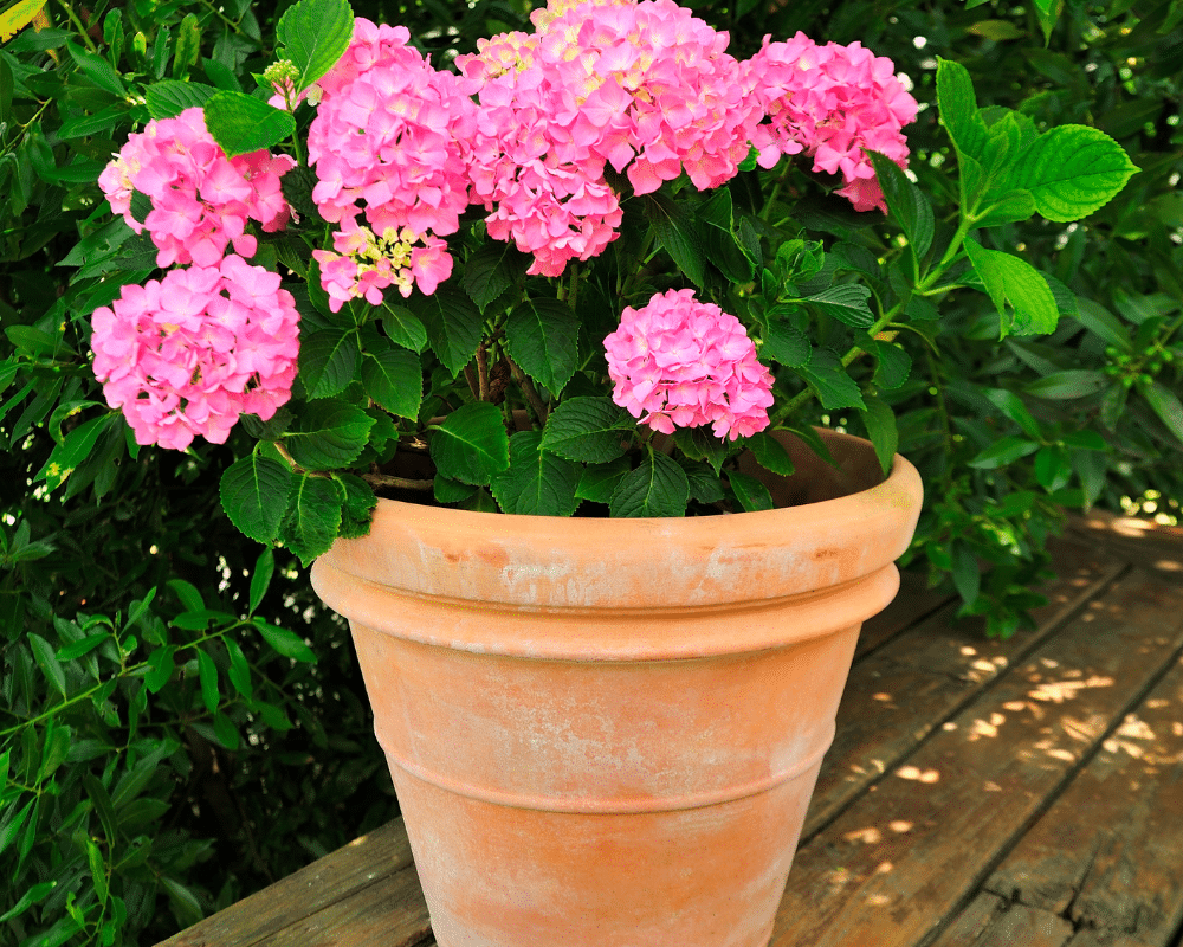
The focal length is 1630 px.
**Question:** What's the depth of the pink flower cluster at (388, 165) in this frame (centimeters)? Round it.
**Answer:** 103 centimeters

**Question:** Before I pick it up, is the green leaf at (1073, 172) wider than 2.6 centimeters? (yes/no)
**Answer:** yes

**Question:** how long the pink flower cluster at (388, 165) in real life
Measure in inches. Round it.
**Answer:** 7 inches

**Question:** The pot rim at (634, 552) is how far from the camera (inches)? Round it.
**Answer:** 42 inches

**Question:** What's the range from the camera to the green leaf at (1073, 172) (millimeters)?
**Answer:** 1080 millimeters

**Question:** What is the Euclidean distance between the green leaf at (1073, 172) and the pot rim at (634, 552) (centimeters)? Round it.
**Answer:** 38 centimeters

